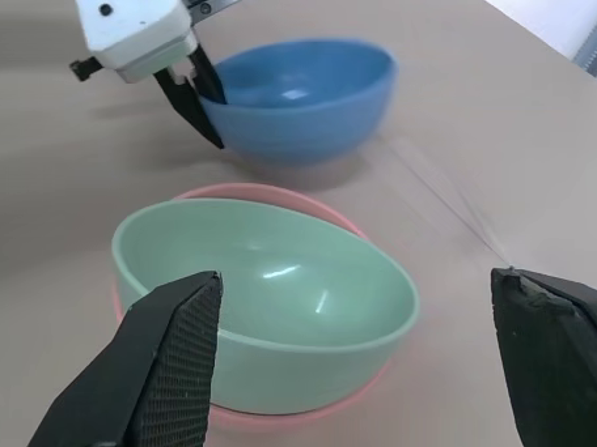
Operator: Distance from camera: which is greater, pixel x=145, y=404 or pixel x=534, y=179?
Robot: Pixel x=534, y=179.
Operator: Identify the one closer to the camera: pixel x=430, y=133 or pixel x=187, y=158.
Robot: Pixel x=187, y=158.
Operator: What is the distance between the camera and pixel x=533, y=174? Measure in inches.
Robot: 18.2 in.
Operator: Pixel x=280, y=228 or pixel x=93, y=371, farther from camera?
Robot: Pixel x=280, y=228.
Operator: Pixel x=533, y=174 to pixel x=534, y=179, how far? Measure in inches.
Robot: 0.3 in.
